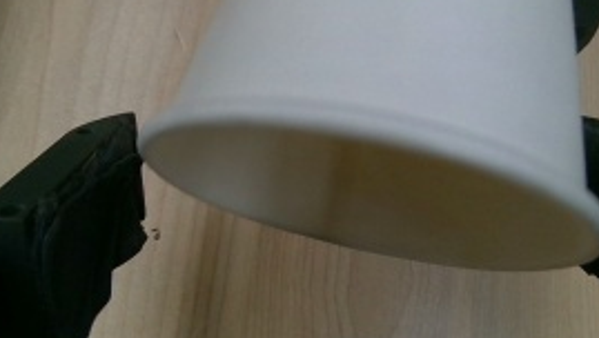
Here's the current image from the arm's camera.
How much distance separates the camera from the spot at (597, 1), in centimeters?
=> 8.4 cm from the camera.
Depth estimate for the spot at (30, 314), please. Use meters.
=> Approximately 0.063 m.
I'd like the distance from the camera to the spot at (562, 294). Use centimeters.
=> 17.6 cm from the camera.
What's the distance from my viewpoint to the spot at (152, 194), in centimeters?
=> Its depth is about 15.9 cm.
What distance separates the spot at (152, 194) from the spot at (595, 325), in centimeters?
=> Just about 16.1 cm.
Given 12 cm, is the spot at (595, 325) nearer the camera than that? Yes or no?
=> No.
